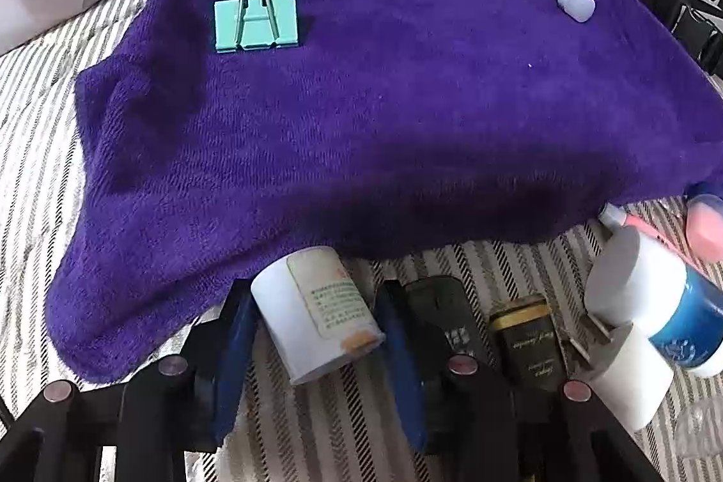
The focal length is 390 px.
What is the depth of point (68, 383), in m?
0.067
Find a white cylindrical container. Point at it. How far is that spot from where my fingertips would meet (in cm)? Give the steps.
Where the fingertips would meet: at (315, 293), depth ~ 13.1 cm
White cylindrical container: at (320, 322), depth ~ 9.6 cm
Ahead = object depth - fingertip depth = 9.6 - 13.1 = -3.5 cm
Right of the fingertips ~ 0.1 cm
Down from the fingertips ~ -0.1 cm
Straight-line distance = sqrt(ahead**2 + right**2 + down**2) = sqrt((-3.5)**2 + 0.1**2 + (-0.1)**2) = 3.5 cm
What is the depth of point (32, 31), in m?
0.212
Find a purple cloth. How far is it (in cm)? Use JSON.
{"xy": [441, 105], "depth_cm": 16.6}
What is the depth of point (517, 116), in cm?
16.4
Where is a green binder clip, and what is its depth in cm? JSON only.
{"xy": [263, 22], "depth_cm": 18.1}
